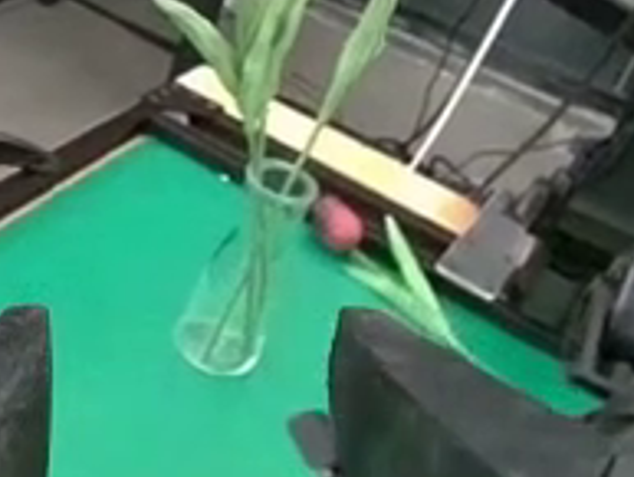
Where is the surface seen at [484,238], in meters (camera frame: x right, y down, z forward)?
(0.133, -0.001, 0.952)

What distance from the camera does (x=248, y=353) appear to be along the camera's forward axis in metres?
0.73

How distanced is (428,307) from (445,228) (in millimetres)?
119

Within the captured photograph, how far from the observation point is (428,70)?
3.44 meters

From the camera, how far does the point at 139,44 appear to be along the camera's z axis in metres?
2.99

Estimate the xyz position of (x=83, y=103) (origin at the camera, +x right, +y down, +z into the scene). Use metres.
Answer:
(-0.591, -0.341, 2.647)

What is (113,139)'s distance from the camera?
0.90 m

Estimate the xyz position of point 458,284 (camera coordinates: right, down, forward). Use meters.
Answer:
(0.104, 0.035, 0.890)

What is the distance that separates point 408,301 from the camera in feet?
2.82

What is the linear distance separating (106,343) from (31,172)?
7.05 inches

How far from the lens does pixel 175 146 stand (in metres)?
0.94

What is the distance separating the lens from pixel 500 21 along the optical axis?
1.29m

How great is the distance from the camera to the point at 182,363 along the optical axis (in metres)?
0.72

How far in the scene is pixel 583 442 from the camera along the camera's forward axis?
85 mm
